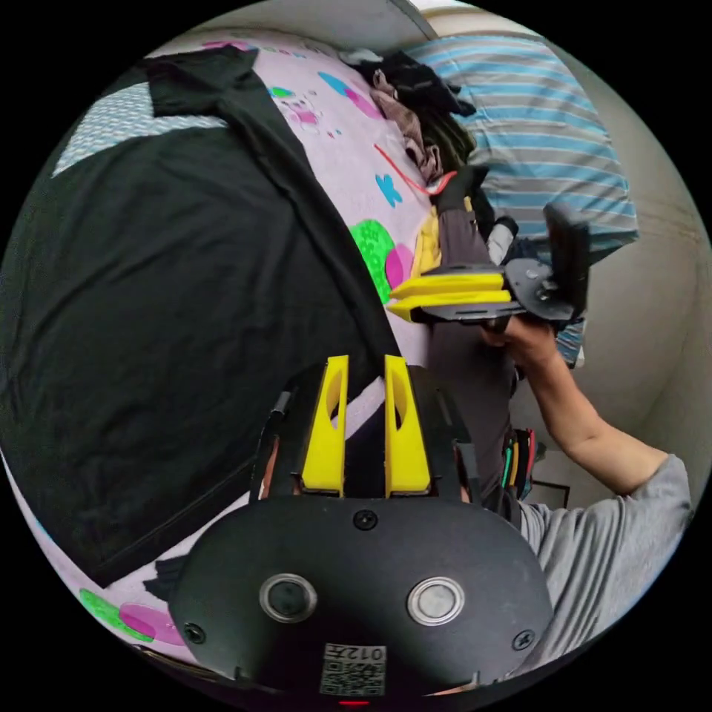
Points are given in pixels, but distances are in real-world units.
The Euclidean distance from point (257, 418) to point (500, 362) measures 34.5 centimetres.
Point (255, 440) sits 17.3 centimetres from the camera.
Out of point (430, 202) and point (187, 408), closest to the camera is point (187, 408).
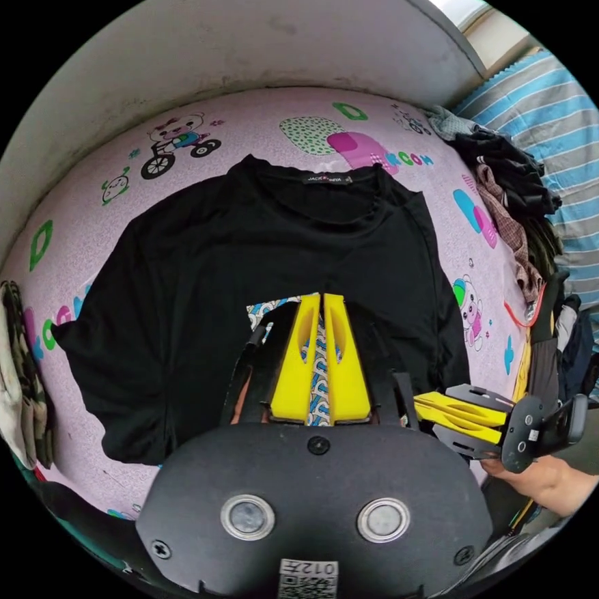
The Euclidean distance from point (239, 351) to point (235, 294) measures 5.8 centimetres.
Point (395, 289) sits 22.7 centimetres from the camera.
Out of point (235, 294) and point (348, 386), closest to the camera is point (348, 386).
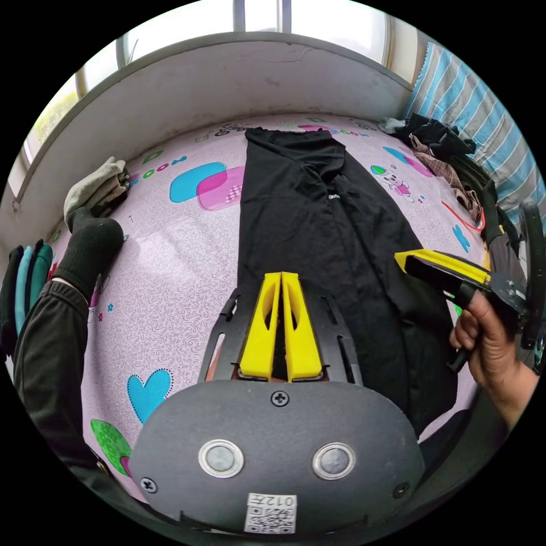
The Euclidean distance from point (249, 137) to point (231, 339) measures 50.6 centimetres.
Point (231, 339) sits 7.3 centimetres from the camera.
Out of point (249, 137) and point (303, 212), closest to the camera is point (303, 212).
